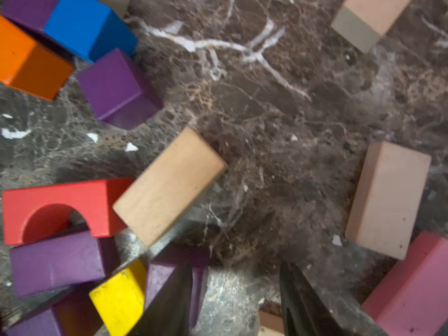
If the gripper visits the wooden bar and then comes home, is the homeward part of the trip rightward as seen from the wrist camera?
no
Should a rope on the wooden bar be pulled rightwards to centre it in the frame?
no
